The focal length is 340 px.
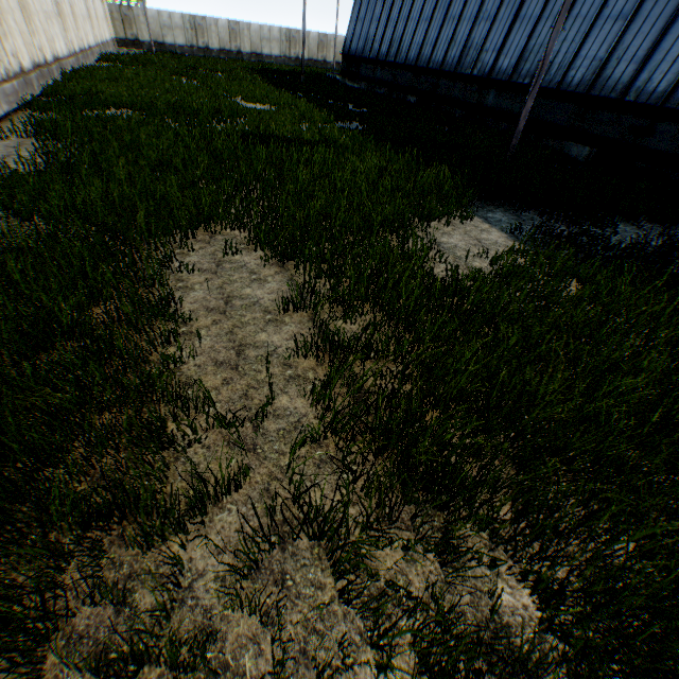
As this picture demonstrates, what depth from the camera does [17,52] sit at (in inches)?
465

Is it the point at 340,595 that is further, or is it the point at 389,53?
the point at 389,53

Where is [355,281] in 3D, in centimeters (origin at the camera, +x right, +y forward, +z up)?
(21, 436, 74)

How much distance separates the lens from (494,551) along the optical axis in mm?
2484

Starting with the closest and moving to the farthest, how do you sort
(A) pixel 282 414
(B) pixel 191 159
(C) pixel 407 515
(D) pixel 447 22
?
(C) pixel 407 515, (A) pixel 282 414, (B) pixel 191 159, (D) pixel 447 22

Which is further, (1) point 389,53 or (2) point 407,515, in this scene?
(1) point 389,53

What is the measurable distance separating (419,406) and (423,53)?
26531mm

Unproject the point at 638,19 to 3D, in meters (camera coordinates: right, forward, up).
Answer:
(10.43, 11.85, 11.17)

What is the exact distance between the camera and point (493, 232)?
7238 mm

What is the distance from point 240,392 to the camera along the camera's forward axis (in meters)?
3.36

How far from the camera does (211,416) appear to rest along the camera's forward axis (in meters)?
2.85

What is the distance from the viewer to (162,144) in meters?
8.11

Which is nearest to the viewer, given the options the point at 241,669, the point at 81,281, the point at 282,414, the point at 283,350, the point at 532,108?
the point at 241,669

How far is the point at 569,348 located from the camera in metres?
3.95

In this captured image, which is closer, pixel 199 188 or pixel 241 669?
pixel 241 669

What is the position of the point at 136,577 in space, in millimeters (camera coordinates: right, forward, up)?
(-1294, 2162, -1517)

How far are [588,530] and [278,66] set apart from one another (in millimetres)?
47844

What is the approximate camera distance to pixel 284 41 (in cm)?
4225

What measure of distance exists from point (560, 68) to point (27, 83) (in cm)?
2051

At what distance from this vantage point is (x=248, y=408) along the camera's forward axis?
3.22 metres

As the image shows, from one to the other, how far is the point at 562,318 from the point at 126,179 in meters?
7.74

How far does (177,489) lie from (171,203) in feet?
17.8

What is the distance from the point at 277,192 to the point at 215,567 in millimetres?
6866
